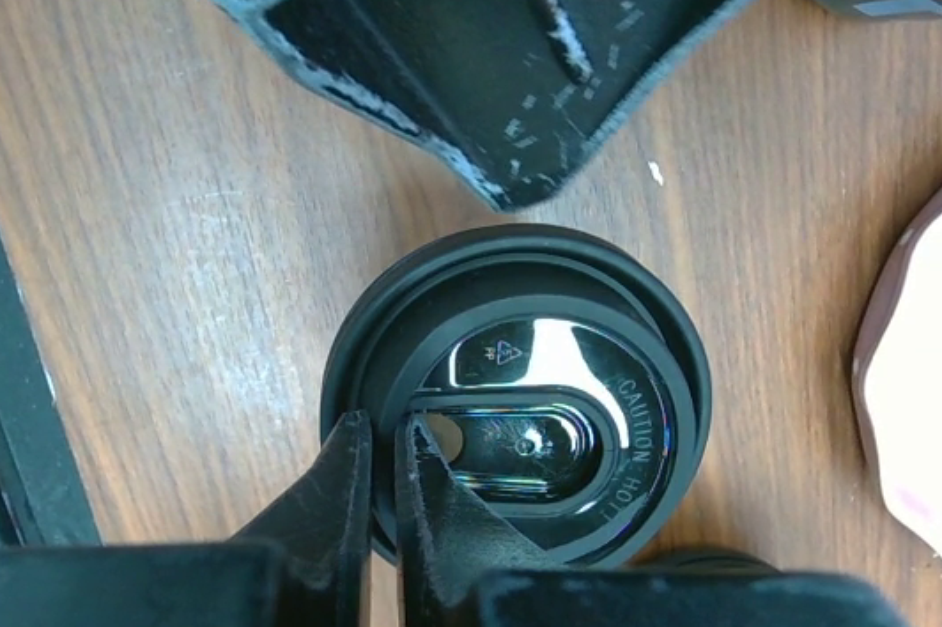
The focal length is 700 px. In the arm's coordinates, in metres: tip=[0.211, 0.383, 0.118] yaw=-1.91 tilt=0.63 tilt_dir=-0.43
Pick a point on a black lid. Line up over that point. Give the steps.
Black lid: pixel (516, 410)
Going straight down, the gripper lands at: (368, 315)
Gap right in the image ~ 0.027 m
Gap up in the image ~ 0.004 m
Image right, in the arm's axes = (cos(yaw), sin(yaw)) = (cos(-1.91), sin(-1.91)) = (-0.333, -0.943)
Image up, in the arm's axes = (-sin(yaw), cos(yaw)) = (0.943, -0.333)
Move = gap right * image right + gap up * image up = 0.027 * (-0.333, -0.943) + 0.004 * (0.943, -0.333) = (-0.005, -0.027) m
Goal = tip + move = (0.211, 0.383) + (-0.005, -0.027) = (0.206, 0.356) m
Length of the move = sqrt((-0.005)**2 + (-0.027)**2) = 0.027 m
Lined up before moving (within 0.02 m)? 0.027 >= 0.02, so no
